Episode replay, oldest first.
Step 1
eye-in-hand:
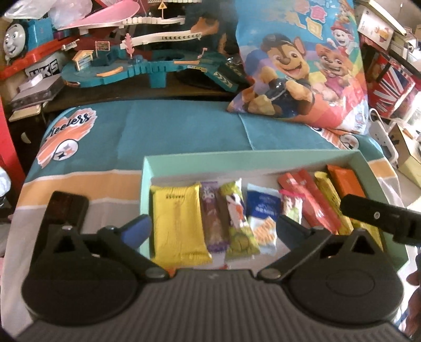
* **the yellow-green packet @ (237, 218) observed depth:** 221 mm
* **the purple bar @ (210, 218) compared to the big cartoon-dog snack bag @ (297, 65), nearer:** The purple bar
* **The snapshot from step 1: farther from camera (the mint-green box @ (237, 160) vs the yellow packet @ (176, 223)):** The mint-green box
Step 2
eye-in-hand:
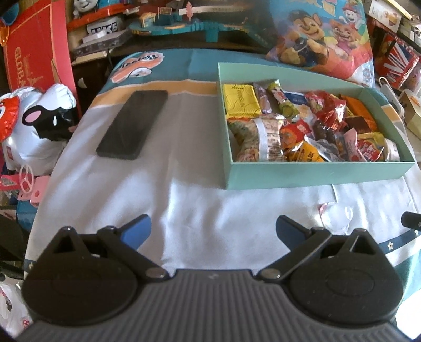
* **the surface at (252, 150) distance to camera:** 232 mm
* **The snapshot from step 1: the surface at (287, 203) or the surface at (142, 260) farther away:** The surface at (287, 203)
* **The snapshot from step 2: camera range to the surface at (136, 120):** 308 mm
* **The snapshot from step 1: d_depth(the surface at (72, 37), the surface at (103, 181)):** 95 mm
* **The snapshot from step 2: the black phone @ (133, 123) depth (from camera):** 303 mm
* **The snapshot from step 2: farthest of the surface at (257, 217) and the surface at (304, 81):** The surface at (304, 81)
